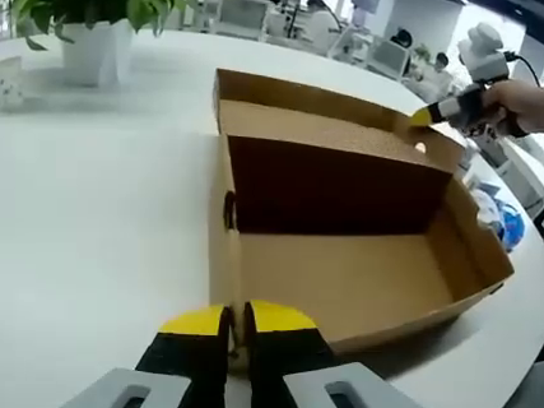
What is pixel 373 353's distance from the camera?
0.198 m

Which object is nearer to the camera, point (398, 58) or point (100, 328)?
point (100, 328)

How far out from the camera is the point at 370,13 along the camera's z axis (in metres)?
2.922

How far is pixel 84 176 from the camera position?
0.239 metres

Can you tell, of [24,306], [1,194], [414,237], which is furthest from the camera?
[414,237]

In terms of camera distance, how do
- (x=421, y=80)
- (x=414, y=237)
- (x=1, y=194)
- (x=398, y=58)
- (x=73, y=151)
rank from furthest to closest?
(x=421, y=80), (x=398, y=58), (x=414, y=237), (x=73, y=151), (x=1, y=194)

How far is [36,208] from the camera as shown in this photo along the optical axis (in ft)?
0.626

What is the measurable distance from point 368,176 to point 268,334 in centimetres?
20.2

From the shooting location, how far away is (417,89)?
2.932 m

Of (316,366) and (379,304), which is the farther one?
(379,304)

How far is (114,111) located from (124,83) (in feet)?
0.376

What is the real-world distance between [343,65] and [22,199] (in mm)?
1099

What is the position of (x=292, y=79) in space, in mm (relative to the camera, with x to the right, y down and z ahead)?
(59, -307, 625)

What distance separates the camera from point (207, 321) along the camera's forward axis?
0.093 metres

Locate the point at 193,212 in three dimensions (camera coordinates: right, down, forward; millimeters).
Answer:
(-76, 8, 252)

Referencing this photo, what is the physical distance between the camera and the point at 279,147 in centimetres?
21.0

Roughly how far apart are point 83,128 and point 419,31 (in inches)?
258.80

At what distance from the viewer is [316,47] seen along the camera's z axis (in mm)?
2339

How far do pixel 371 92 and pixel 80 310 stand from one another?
2.912ft

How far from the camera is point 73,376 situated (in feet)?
0.387

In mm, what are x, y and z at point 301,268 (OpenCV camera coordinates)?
(27, 57, 236)

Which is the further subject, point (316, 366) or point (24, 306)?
point (24, 306)

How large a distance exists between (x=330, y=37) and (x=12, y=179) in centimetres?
275.2
